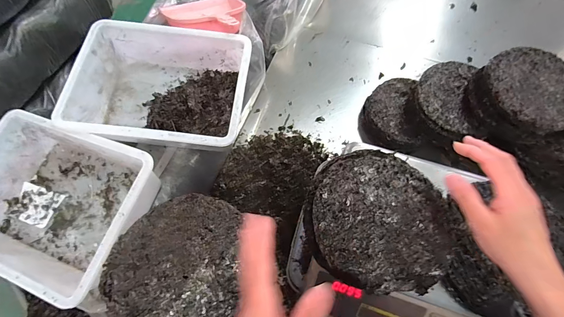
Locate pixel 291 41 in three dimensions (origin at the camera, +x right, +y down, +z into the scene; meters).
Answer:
(0.034, -0.432, 1.069)

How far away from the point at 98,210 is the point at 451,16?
124.4 cm

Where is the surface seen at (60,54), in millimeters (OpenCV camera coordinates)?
(-808, -381, 1054)

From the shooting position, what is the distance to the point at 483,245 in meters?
0.296

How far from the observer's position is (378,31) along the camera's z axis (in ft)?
3.383

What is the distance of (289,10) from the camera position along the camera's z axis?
92.7 cm

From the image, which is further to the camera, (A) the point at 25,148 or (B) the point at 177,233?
(A) the point at 25,148

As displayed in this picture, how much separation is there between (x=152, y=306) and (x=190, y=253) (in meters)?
0.077

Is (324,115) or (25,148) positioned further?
(324,115)

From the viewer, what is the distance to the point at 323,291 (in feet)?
0.816

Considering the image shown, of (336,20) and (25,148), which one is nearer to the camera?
(25,148)

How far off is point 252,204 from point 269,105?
32.5 centimetres

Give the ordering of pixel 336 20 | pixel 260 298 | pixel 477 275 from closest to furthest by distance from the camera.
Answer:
pixel 260 298 < pixel 477 275 < pixel 336 20

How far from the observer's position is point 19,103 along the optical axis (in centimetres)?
97.9

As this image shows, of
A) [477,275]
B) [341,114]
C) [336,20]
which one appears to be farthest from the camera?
[336,20]

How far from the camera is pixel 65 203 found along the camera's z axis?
2.100 ft

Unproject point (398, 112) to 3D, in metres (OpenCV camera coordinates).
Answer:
(0.322, -0.127, 0.803)

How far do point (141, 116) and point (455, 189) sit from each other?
26.18 inches

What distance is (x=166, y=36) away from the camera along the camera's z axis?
0.680 m

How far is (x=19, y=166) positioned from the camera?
0.636m

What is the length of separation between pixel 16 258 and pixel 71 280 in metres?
0.128

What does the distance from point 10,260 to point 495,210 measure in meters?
0.768

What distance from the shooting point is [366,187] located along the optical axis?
44.3cm
